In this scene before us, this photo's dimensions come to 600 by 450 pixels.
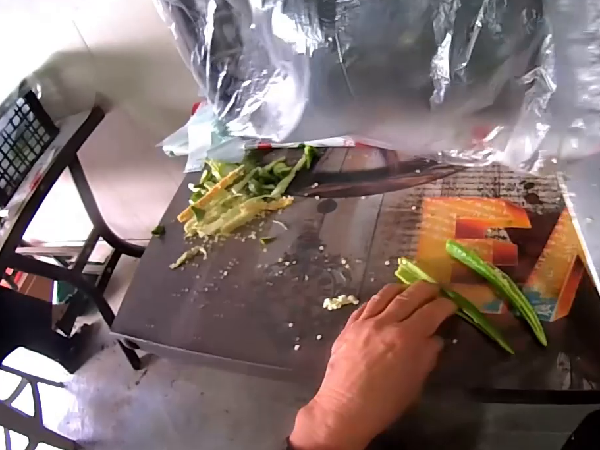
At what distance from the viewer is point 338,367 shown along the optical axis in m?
0.288

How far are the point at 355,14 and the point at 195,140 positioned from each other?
0.419 metres

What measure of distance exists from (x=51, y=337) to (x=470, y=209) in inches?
76.62

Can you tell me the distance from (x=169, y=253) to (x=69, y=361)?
1505mm

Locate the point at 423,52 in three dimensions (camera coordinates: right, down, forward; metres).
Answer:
(0.089, -0.139, 0.290)

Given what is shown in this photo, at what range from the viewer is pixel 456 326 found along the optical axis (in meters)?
0.321

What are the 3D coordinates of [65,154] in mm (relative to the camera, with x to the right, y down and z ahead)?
(-785, -236, 1148)

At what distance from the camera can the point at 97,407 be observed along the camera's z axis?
4.611ft

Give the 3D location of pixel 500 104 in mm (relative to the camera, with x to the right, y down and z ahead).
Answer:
(171, -111, 316)

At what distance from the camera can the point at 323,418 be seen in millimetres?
258

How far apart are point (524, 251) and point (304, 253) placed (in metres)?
0.226

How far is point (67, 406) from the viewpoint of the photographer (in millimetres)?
1456

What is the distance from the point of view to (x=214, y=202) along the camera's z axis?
1.722 feet

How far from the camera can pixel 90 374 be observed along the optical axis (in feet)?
5.019

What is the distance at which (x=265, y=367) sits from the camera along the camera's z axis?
0.379m

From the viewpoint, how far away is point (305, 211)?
47.6cm
